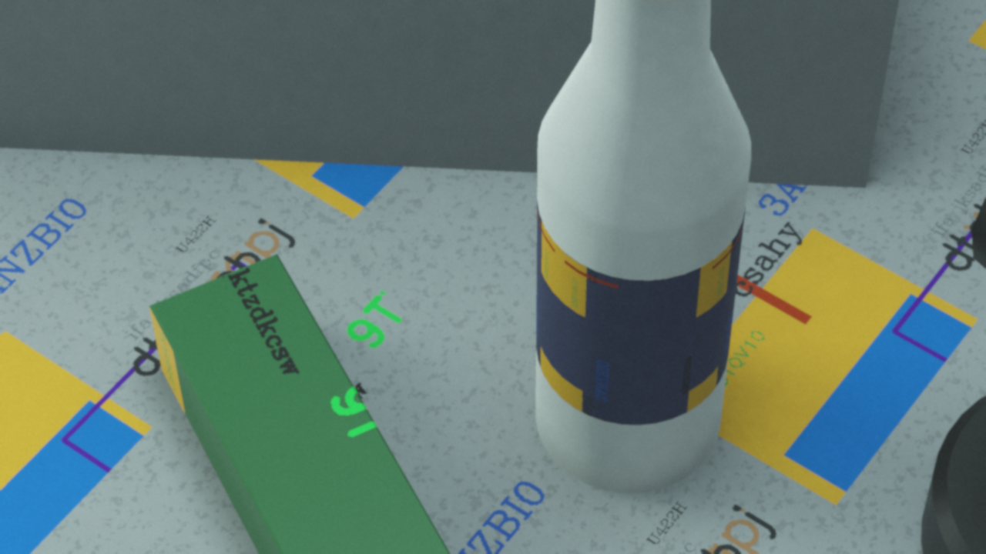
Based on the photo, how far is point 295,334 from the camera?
2.624ft

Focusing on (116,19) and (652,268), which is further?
(116,19)

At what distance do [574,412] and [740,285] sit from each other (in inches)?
4.02

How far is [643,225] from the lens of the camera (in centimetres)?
69.6

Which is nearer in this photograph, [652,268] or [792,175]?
[652,268]

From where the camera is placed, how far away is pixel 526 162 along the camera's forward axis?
2.892 feet

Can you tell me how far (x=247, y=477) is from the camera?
2.522 ft

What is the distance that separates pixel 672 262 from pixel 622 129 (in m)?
0.049

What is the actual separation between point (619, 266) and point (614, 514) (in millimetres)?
121

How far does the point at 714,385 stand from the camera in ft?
2.565

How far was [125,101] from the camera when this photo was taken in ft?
2.851

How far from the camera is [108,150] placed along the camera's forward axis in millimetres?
892

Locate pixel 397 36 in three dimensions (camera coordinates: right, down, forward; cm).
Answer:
(-3.1, -7.9, 83.3)

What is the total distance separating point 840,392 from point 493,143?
147mm

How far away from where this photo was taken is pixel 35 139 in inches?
35.02

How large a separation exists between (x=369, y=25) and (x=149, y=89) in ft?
0.280

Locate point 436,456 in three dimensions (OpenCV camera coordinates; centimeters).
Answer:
(-1.8, 5.8, 81.7)

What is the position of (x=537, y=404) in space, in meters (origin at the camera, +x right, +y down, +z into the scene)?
(0.014, 0.041, 0.813)

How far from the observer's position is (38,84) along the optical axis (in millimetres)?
865
